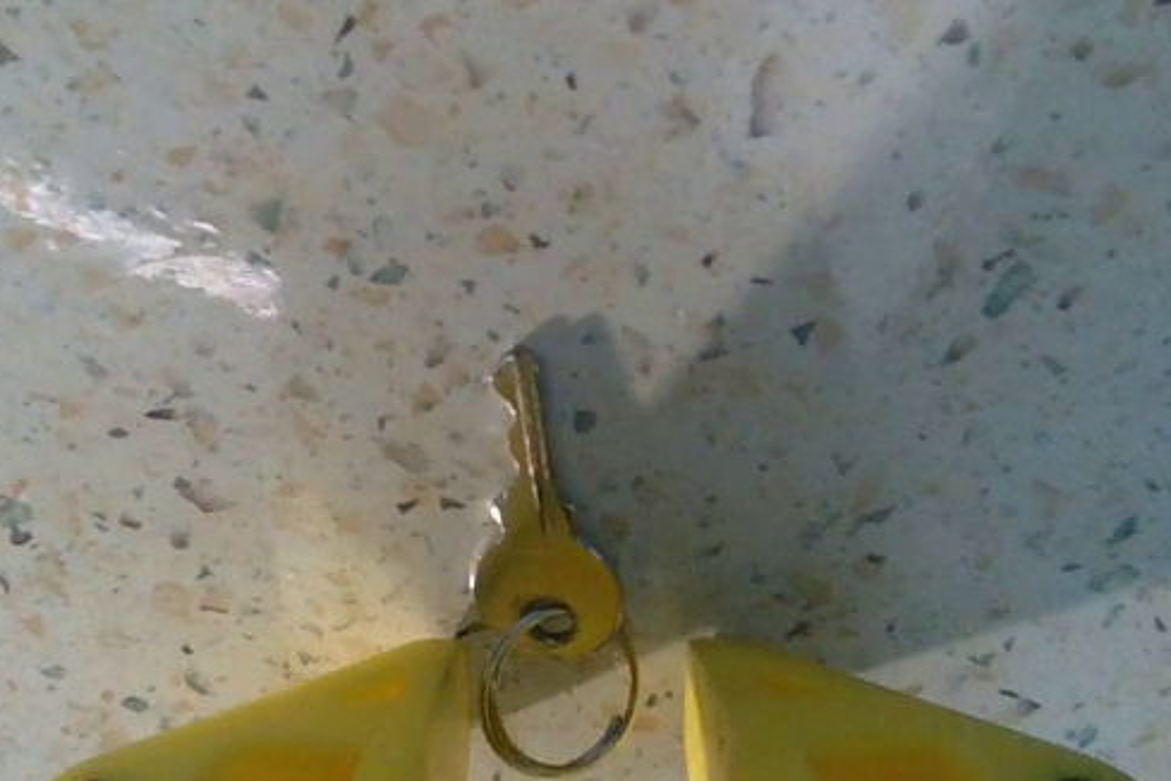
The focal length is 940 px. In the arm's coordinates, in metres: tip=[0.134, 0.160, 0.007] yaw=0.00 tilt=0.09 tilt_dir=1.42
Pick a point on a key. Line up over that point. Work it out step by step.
Key: pixel (540, 518)
Spot straight below the gripper: (575, 682)
Gap right in the image ≈ -0.003 m
Gap up in the image ≈ 0.020 m
Image right, in the arm's axes = (cos(yaw), sin(yaw)) = (cos(0.00), sin(0.00)) = (1.000, 0.000)
Image up, in the arm's axes = (-sin(yaw), cos(yaw)) = (0.000, 1.000)
Move = gap right × image right + gap up × image up = -0.003 × (1.000, 0.000) + 0.020 × (0.000, 1.000) = (-0.003, 0.020) m
New position = tip + move = (0.134, 0.160) + (-0.003, 0.020) = (0.131, 0.180) m
Length of the move = √((-0.003)² + 0.020²) = 0.02022 m
Lined up before the move (within 0.02 m)? 0.02022 ≥ 0.02, so no
